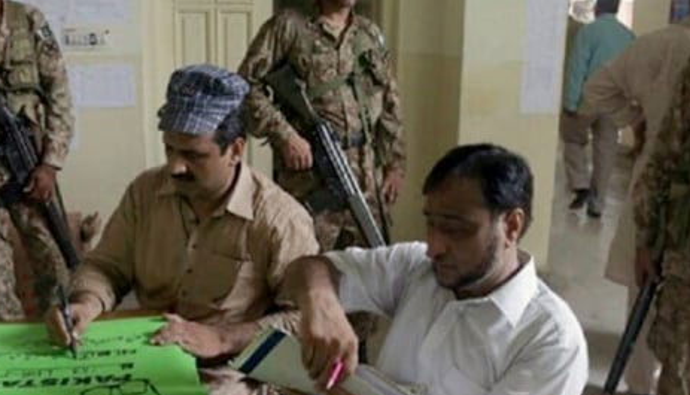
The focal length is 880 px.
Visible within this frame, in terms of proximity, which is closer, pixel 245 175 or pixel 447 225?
pixel 447 225

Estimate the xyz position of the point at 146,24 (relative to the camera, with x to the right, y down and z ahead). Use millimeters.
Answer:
(-874, -762, 3864)

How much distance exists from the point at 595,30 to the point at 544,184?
1846 mm

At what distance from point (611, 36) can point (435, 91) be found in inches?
80.5

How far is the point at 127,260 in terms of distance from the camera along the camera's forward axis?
186 centimetres

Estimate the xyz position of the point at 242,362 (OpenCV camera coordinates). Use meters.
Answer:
(-0.15, 0.24, 1.26)

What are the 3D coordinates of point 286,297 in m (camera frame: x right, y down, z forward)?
(-0.11, 0.20, 1.71)

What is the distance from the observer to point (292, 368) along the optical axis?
124 cm

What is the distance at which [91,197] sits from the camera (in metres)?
3.88

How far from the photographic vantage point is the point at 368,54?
3.10 m

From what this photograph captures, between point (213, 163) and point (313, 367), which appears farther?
point (213, 163)

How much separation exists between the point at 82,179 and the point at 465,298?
9.23 feet

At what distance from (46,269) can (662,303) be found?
204 centimetres

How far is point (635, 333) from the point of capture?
2.52 metres

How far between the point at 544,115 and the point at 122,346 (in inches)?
128

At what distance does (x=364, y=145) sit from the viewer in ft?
10.3

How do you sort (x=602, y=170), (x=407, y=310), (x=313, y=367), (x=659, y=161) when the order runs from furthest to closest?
(x=602, y=170) → (x=659, y=161) → (x=407, y=310) → (x=313, y=367)

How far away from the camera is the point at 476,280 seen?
1389mm

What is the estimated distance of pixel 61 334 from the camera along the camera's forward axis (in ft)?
4.63

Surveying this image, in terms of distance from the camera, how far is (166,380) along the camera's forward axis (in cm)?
127

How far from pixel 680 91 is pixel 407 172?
85.2 inches

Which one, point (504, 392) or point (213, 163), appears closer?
point (504, 392)

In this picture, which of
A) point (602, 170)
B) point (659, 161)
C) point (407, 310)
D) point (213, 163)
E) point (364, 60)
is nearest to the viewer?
point (407, 310)
